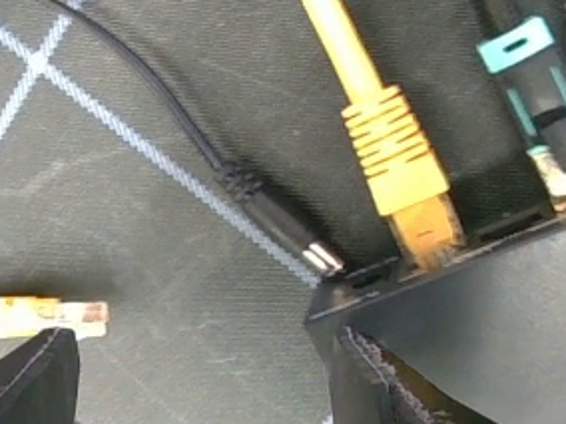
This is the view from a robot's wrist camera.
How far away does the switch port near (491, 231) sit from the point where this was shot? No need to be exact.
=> 6 inches
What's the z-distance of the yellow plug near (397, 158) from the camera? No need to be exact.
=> 6 inches
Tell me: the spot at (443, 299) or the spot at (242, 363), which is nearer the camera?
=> The spot at (443, 299)
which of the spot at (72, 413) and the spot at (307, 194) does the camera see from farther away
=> The spot at (307, 194)
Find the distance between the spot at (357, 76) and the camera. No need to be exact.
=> 6 inches
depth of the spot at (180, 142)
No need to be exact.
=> 7 inches
